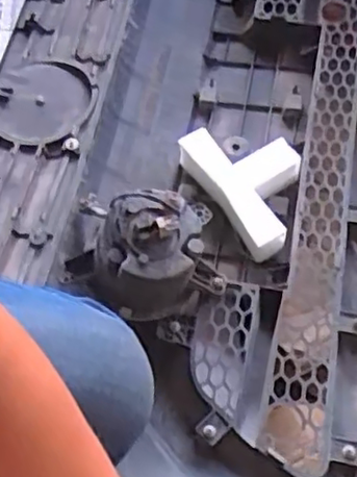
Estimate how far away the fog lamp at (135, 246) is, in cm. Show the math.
Endpoints: (70, 277), (224, 277)
Actual size ≈ 16.5 cm
Size in pixels = 224 − 70 = 154 px
Focal length ≈ 690 px
Distance = focal length × actual size / size in pixels = 690 × 16.5 / 154 = 73.9 cm
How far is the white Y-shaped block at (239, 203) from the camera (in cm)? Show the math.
Endpoints: (263, 146), (263, 261)
Actual size ≈ 14.2 cm
Size in pixels = 261 − 146 = 115 px
Distance = focal length × actual size / size in pixels = 690 × 14.2 / 115 = 85.2 cm
